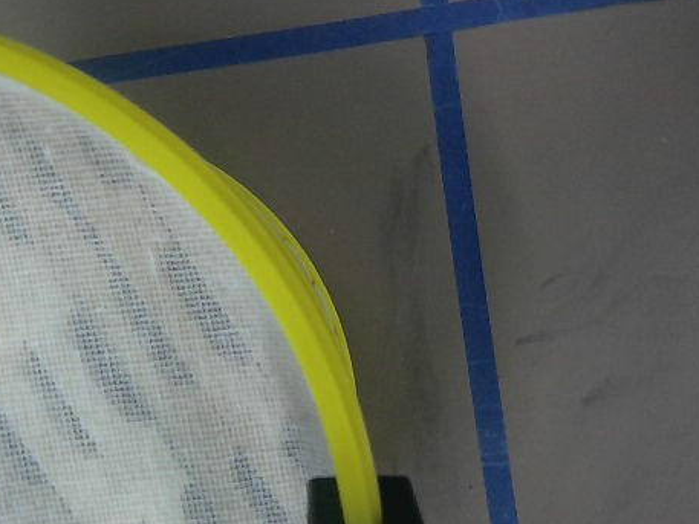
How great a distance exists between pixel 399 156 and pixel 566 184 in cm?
6.0

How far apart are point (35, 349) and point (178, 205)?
0.165ft

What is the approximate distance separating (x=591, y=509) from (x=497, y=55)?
16.6 centimetres

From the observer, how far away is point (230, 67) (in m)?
0.25

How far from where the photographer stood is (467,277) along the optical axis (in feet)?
0.84

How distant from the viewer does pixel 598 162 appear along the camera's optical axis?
257 mm

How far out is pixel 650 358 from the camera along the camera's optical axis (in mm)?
259

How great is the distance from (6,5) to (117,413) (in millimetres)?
169

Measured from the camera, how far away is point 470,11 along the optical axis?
0.837ft

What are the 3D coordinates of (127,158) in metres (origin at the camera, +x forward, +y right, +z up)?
(0.159, -0.051, 0.024)

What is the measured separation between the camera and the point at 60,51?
0.824 ft

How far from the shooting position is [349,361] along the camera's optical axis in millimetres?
242

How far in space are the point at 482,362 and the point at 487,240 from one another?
0.04m

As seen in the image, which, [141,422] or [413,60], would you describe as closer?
[141,422]

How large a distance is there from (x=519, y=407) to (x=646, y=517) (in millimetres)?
60

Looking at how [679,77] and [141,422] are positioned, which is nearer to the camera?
[141,422]

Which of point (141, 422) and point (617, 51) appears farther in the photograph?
point (617, 51)

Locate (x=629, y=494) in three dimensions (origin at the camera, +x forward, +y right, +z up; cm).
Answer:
(26.0, 10.0, -8.3)

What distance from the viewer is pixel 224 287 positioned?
0.16m

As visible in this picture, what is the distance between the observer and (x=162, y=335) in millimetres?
165

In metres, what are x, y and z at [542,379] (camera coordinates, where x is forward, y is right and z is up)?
(0.258, 0.069, -0.042)
